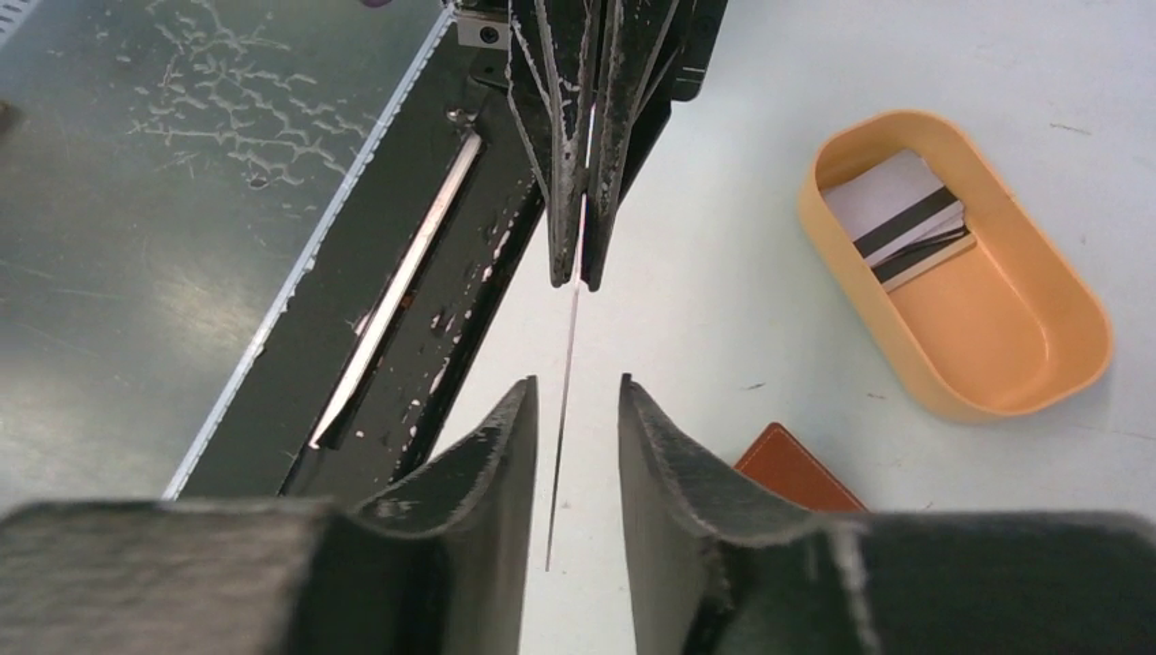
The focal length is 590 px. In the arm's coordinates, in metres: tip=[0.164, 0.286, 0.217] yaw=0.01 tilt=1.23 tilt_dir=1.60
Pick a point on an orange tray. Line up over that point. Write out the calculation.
Orange tray: pixel (989, 330)
Spot straight below the gripper: (594, 472)
Offset right in the image ≈ 0.240 m
Offset up in the image ≈ 0.081 m
Image right, in the arm's axes = (cos(yaw), sin(yaw)) = (cos(0.01), sin(0.01)) = (1.000, 0.010)
Image up, in the arm's axes = (-sin(yaw), cos(yaw)) = (-0.010, 1.000)
Move = offset right * image right + offset up * image up = 0.240 * (1.000, 0.010) + 0.081 * (-0.010, 1.000) = (0.239, 0.083) m
Goal = tip + move = (0.164, 0.286) + (0.239, 0.083) = (0.403, 0.369) m
Length of the move = sqrt(0.239^2 + 0.083^2) = 0.253 m
Lined up before the move (within 0.02 m)? 0.253 >= 0.02, so no
